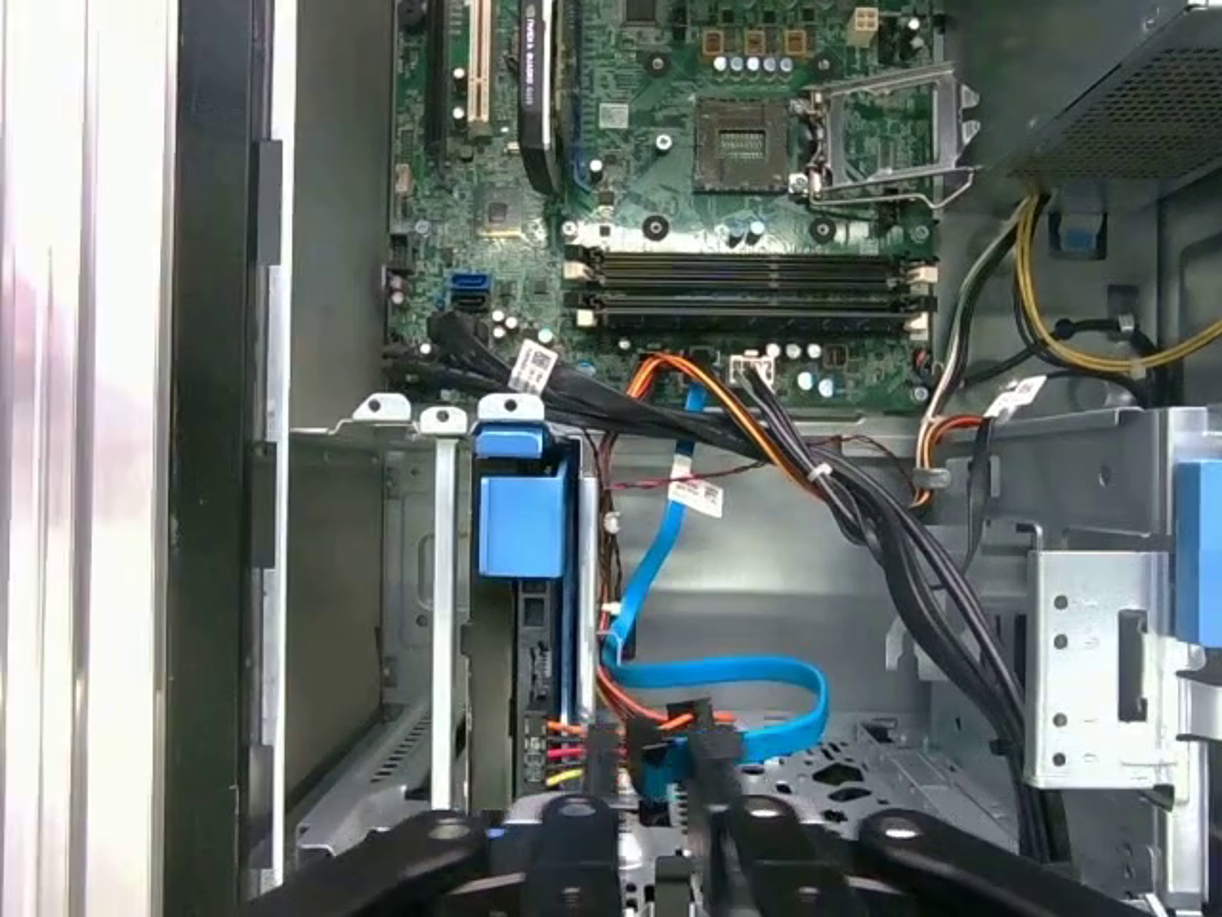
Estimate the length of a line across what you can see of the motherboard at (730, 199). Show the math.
Real size ~ 24.4 cm
Endpoints: (391, 186), (935, 208)
Size in pixels = sqrt((935 - 391)**2 + (208 - 186)**2) = 544 px
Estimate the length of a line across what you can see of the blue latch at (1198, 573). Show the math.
Real size ~ 4.5 cm
Endpoints: (1198, 461), (1198, 642)
Size in pixels = 642 - 461 = 181 px
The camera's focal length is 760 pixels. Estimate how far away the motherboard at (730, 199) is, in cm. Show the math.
Depth = focal length * real size / size in pixels = 760 * 24.4 / 544 = 34.1 cm
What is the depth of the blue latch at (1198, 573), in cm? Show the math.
Depth = focal length * real size / size in pixels = 760 * 4.5 / 181 = 18.9 cm
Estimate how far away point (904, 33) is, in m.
0.336
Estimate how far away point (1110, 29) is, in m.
0.228
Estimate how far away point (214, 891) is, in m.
0.184
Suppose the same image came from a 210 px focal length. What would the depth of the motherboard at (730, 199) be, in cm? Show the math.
Depth = focal length * real size / size in pixels = 210 * 24.4 / 544 = 9.4 cm
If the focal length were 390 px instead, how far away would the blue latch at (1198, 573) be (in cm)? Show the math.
Depth = focal length * real size / size in pixels = 390 * 4.5 / 181 = 9.7 cm
